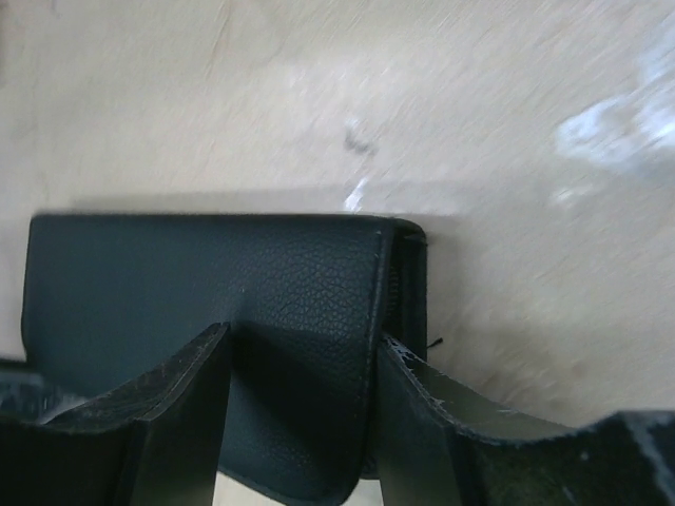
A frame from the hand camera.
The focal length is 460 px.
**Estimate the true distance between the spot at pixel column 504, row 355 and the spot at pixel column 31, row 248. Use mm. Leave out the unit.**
251

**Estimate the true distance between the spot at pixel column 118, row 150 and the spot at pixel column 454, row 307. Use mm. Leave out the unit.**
187

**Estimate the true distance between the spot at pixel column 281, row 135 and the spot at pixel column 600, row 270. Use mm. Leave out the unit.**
114

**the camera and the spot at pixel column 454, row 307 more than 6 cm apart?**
yes

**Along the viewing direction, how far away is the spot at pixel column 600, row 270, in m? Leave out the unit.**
0.122

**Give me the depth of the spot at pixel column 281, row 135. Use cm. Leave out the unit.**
17.3

